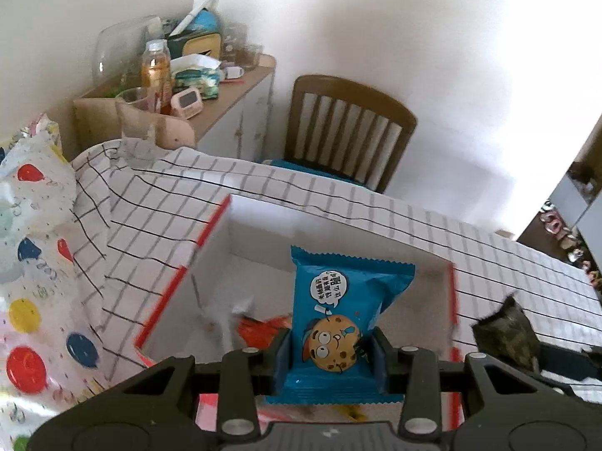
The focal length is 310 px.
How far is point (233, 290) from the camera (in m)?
0.376
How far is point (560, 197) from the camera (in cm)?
230.5
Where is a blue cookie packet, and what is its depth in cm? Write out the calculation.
Pixel: (348, 312)
Endpoints: (333, 405), (356, 256)
Size in the image = sqrt((356 - 333)^2 + (405 - 256)^2) = 151 px
True size: about 6.5 cm
Depth = focal length * true size / size in the image = 310 * 6.5 / 151 = 13.3 cm
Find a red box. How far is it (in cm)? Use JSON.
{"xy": [183, 275], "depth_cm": 26.3}
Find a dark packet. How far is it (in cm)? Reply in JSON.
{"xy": [506, 337], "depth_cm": 15.4}
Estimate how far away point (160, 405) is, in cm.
6.0
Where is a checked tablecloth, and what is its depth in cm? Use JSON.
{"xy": [500, 266], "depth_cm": 53.0}
